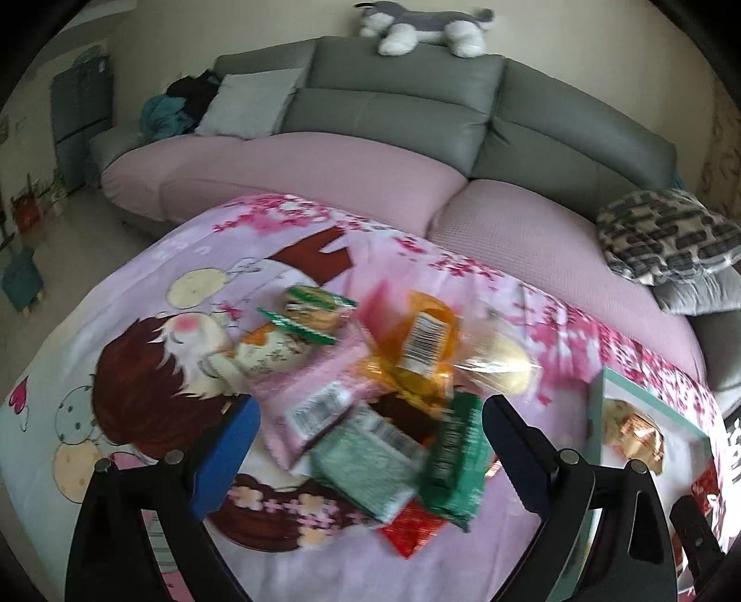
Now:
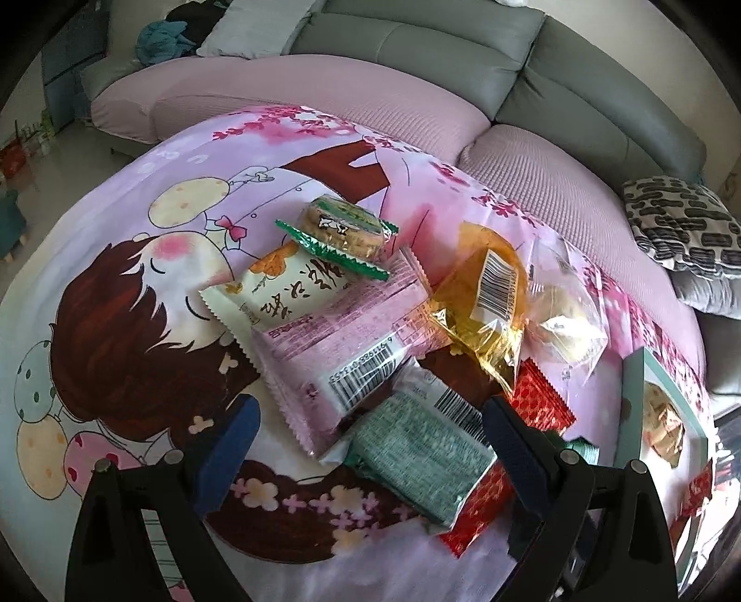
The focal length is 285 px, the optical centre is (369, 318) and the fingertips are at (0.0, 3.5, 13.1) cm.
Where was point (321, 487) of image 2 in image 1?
[293, 494]
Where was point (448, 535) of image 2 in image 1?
[395, 538]
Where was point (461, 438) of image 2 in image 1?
[390, 454]
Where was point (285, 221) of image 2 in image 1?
[264, 307]
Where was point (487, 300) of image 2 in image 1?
[413, 352]
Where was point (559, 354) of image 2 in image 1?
[490, 389]
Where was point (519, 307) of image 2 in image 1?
[447, 354]
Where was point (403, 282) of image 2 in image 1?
[346, 345]
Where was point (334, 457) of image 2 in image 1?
[301, 470]
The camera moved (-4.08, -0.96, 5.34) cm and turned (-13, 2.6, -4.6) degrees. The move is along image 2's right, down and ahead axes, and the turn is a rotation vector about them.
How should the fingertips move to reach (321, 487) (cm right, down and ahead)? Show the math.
In image 1: (293, 494)
Lens distortion: too large to triangulate
Depth by eye ≈ 11.8 cm
Right of the camera ≈ -2.3 cm
Down from the camera ≈ 8.1 cm
Offset = (right, down, depth) − fingertips = (-2.3, 8.1, 11.8) − (0.0, 3.5, 13.1) = (-2.3, 4.6, -1.3) cm
Would closing now pinch that exact spot? no
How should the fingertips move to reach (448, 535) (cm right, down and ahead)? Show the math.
In image 1: (395, 538)
Lens distortion: large, but it has little effect on this depth
Corrected for the turn = (395, 538) rotated by (13, -2.6, 4.6) degrees = (366, 449)
Parallax in y = 449 − 535 = -86 px
Pixels from centre = 449 − 318 = 131 px
Depth = (focal length × move down − pixels from centre × move ahead) ÷ parallax = (285 × (-0.96) − 131 × 5.34) ÷ (-86) = (-273.6 − 699.54) ÷ (-86) = -973.14 ÷ (-86) = 11.3 cm
Right of the camera ≈ 4.1 cm
Down from the camera ≈ 11.3 cm
Offset = (right, down, depth) − fingertips = (4.1, 11.3, 11.3) − (0.0, 3.5, 13.1) = (4.1, 7.8, -1.8) cm
Would closing now pinch that exact spot? no
